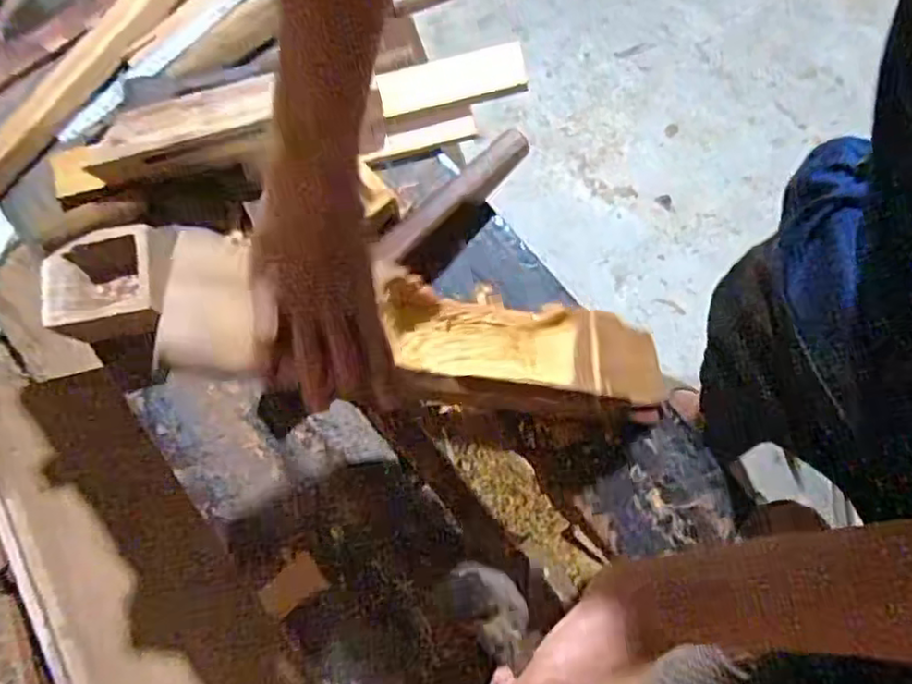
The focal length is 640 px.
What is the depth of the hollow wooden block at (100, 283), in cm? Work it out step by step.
Edges: (39, 281), (166, 281)
Actual size ~ 12.0 cm
Apparent size = 166 - 39 = 127 px
Distance = focal length * actual size / apparent size = 640 * 12.0 / 127 = 60.5 cm
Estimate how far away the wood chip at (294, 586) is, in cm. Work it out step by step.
Edges: (262, 604), (318, 565)
Actual size ~ 6.0 cm
Apparent size = sqrt((318 - 262)**2 + (604 - 565)**2) = 68 px
Distance = focal length * actual size / apparent size = 640 * 6.0 / 68 = 56.5 cm
